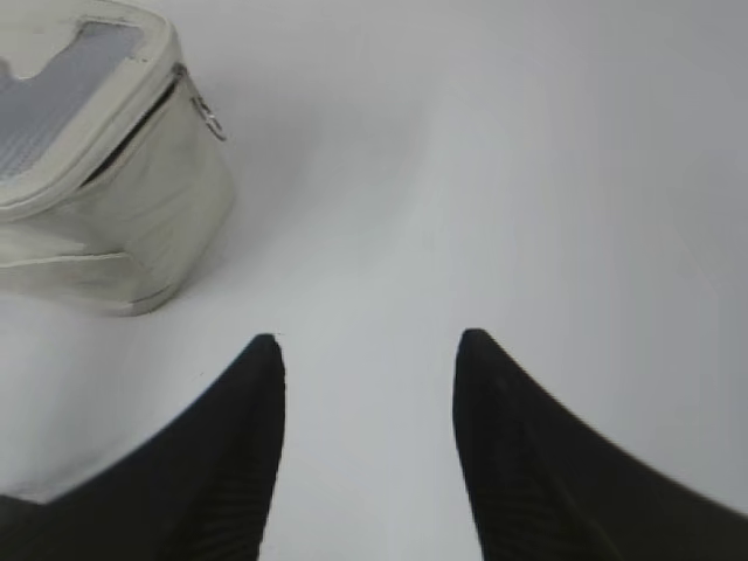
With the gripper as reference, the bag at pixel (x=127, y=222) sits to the left.
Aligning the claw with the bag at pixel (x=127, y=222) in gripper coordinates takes 127 millimeters to the left and 37 millimeters down.
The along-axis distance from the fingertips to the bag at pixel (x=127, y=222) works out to 194 millimeters.
